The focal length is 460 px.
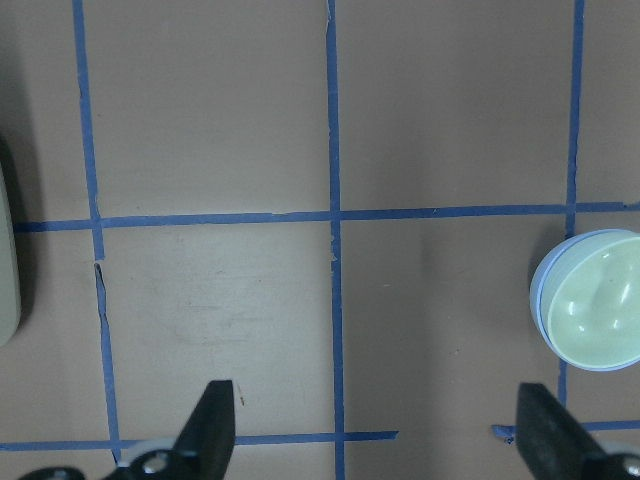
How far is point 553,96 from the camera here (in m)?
0.459

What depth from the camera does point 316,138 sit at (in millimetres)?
462

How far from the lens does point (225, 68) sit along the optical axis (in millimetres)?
452

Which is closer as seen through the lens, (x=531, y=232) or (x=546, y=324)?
(x=546, y=324)

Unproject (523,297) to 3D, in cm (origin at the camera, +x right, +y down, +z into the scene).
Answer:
(21.2, 5.8, 48.8)

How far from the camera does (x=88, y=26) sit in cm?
44.5

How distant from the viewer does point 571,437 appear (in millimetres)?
114

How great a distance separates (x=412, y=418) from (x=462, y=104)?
1.092ft

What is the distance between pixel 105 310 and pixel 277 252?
0.624 feet

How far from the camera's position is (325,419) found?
0.502 meters

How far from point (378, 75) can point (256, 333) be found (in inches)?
11.40

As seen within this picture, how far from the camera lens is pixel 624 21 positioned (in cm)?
45.0

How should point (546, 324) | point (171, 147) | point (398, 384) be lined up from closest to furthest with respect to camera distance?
point (546, 324)
point (171, 147)
point (398, 384)

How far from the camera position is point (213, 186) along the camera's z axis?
0.467m

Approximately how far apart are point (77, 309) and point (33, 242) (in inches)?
3.19

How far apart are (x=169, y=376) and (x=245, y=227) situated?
180mm

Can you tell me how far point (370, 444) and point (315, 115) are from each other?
1.164ft

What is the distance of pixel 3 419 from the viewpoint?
0.498 meters

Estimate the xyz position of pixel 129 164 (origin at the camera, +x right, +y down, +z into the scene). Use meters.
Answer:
(-0.193, -0.078, 0.463)

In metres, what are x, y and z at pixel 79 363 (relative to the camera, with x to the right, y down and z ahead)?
(-0.257, 0.129, 0.491)

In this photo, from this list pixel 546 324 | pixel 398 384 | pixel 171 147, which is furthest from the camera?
pixel 398 384

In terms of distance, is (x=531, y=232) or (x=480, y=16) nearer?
(x=480, y=16)
